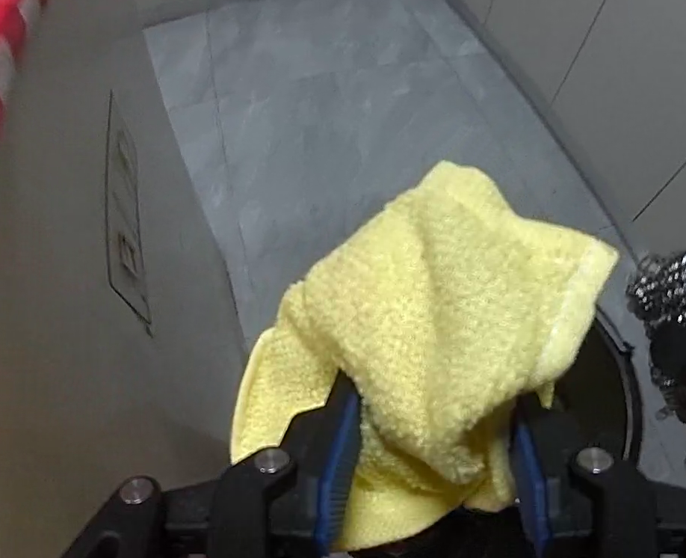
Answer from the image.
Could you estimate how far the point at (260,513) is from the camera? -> Looking through the camera, the point at (260,513) is about 66 mm away.
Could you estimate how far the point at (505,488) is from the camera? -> Looking through the camera, the point at (505,488) is about 96 mm away.
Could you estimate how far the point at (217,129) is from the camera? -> Looking through the camera, the point at (217,129) is about 1251 mm away.
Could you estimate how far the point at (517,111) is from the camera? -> Looking through the camera, the point at (517,111) is about 1315 mm away.
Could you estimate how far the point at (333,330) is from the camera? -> Looking through the camera, the point at (333,330) is about 107 mm away.
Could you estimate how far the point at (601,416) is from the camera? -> Looking through the camera, the point at (601,416) is about 295 mm away.
